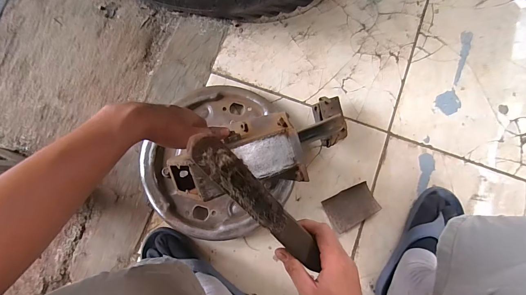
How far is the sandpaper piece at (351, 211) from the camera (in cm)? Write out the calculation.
Endpoints: (328, 219), (372, 195)
Physical span ≈ 10.3 cm
Span in the image = √((372 - 328)² + (219 - 195)²) = 50 px
Focal length ≈ 300 px
Depth = focal length × physical span / span in the image = 300 × 10.3 / 50 = 61.8 cm
